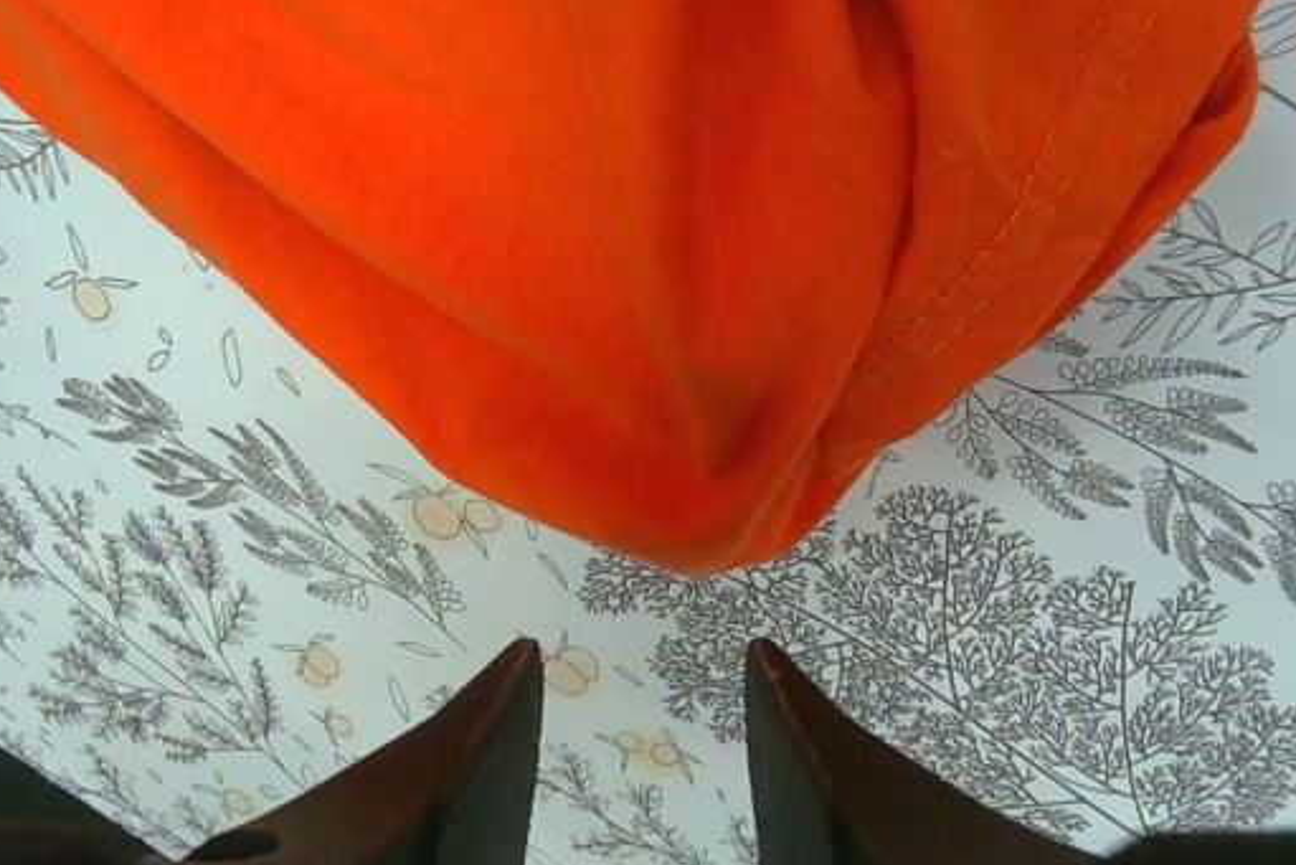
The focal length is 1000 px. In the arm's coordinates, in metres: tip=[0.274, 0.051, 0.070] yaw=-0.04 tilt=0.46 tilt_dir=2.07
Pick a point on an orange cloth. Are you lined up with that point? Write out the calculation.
Orange cloth: pixel (916, 176)
Where the gripper would land: (717, 495)
Gap right in the picture ≈ 0.031 m
Gap up in the picture ≈ 0.066 m
Picture right, in the arm's axes = (cos(yaw), sin(yaw)) = (cos(-0.04), sin(-0.04)) = (0.999, -0.040)
Picture up, in the arm's axes = (-sin(yaw), cos(yaw)) = (0.040, 0.999)
Move = gap right × picture right + gap up × picture up = 0.031 × (0.999, -0.040) + 0.066 × (0.040, 0.999) = (0.034, 0.065) m
Goal = tip + move = (0.274, 0.051) + (0.034, 0.065) = (0.308, 0.116) m
Length of the move = √(0.034² + 0.065²) = 0.073 m
Lined up (within 0.02 m)? 0.073 ≥ 0.02, so no
